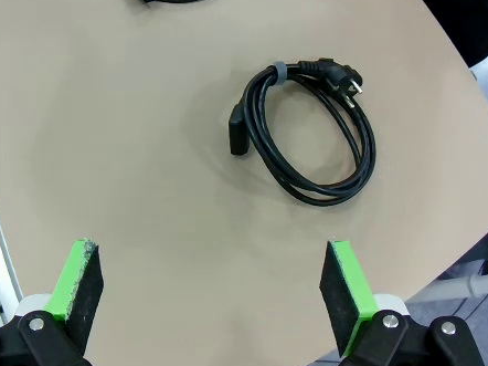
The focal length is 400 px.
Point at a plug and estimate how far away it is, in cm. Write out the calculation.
Position in the image: (235, 126)
Endpoints: (239, 103), (239, 155)
Size in pixels = 155 − 103 = 52 px
Physical size ≈ 4.7 cm
Depth = focal length × physical size / size in pixels = 400 × 4.7 / 52 = 36.2 cm
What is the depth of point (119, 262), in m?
0.327
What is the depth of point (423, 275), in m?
0.353
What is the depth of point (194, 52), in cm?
40.8
